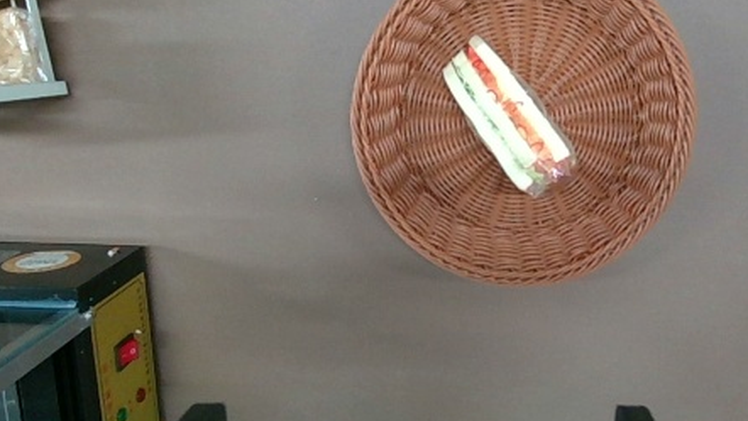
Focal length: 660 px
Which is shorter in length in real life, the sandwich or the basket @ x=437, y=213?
The sandwich.
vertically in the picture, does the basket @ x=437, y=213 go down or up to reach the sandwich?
Up.
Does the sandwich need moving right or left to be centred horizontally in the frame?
Left.
